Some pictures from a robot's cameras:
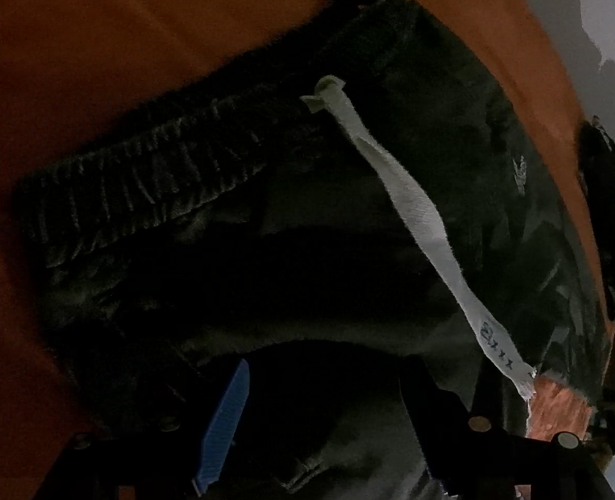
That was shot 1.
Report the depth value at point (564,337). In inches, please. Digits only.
15.0
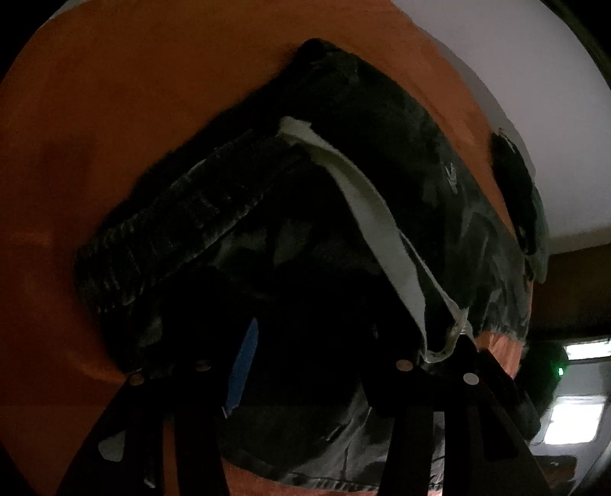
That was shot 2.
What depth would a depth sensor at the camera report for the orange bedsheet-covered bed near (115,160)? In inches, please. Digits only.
4.6
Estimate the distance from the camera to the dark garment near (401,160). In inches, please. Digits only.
9.0
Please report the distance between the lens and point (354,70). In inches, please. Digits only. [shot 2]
8.0
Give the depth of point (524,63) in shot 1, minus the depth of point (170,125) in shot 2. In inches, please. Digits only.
9.9
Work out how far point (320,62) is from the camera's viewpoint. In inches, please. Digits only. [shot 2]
7.2
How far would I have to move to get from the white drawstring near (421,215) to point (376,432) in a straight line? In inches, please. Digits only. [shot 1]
5.6
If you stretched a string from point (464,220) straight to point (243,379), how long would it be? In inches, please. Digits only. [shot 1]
8.2
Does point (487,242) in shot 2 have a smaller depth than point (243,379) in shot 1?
no
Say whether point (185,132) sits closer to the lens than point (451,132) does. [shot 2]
yes
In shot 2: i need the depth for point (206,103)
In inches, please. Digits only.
6.1
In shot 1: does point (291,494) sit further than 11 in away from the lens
no
